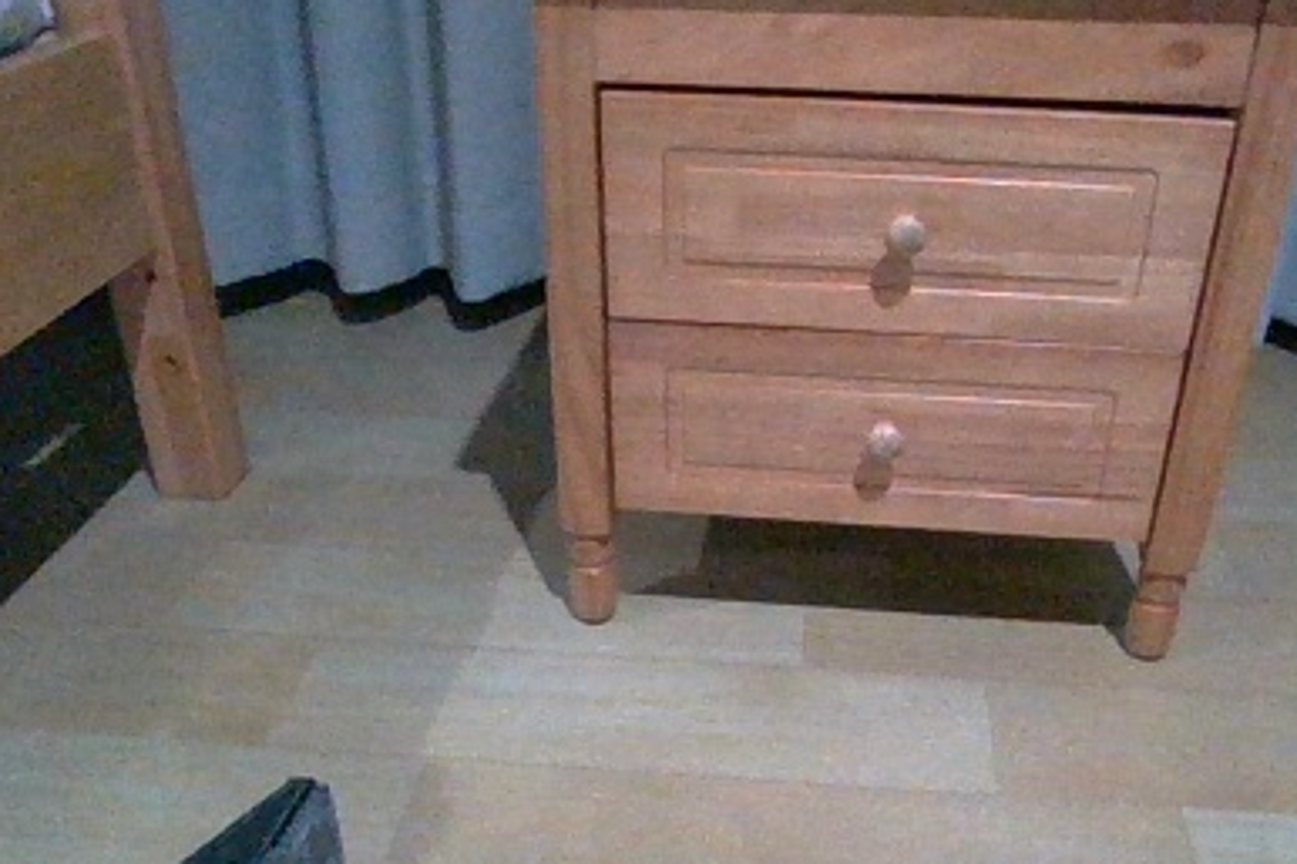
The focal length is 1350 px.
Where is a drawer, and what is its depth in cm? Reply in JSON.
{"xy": [761, 210], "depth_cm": 80.6}
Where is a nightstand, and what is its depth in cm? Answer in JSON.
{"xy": [925, 159], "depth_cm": 78.4}
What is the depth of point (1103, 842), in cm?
81.0
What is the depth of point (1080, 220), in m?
0.795
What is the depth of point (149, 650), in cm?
94.7
